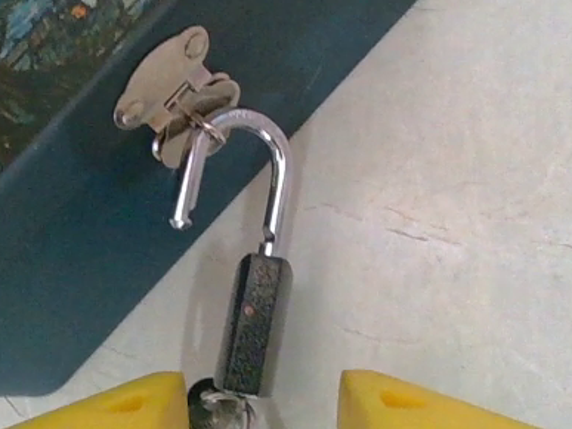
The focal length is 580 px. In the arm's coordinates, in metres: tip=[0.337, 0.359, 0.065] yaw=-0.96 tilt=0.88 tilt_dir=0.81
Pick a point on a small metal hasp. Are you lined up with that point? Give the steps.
Small metal hasp: at (173, 95)
Where the gripper would land if lowered straight down: (312, 408)
Error right in the picture ≈ -0.012 m
Error up in the picture ≈ 0.052 m
Picture right, in the arm's axes = (cos(yaw), sin(yaw)) = (cos(-0.96), sin(-0.96)) = (0.574, -0.819)
Picture up, in the arm's axes = (-sin(yaw), cos(yaw)) = (0.819, 0.574)
Move = error right * picture right + error up * picture up = -0.012 * (0.574, -0.819) + 0.052 * (0.819, 0.574) = (0.036, 0.040) m
New position = tip + move = (0.337, 0.359) + (0.036, 0.040) = (0.373, 0.399) m
Distance to move = sqrt(0.036^2 + 0.040^2) = 0.054 m
Lined up (within 0.02 m)? 0.054 >= 0.02, so no
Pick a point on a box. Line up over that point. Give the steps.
Box: at (8, 48)
Where the gripper would land if lowered straight down: (312, 408)
Error right in the picture ≈ -0.037 m
Error up in the picture ≈ 0.057 m
Picture right, in the arm's axes = (cos(yaw), sin(yaw)) = (cos(-0.96), sin(-0.96)) = (0.574, -0.819)
Picture up, in the arm's axes = (-sin(yaw), cos(yaw)) = (0.819, 0.574)
Move = error right * picture right + error up * picture up = -0.037 * (0.574, -0.819) + 0.057 * (0.819, 0.574) = (0.025, 0.063) m
New position = tip + move = (0.337, 0.359) + (0.025, 0.063) = (0.362, 0.422) m
Distance to move = sqrt(0.025^2 + 0.063^2) = 0.068 m
Already lined up (within 0.02 m)? 0.068 >= 0.02, so no
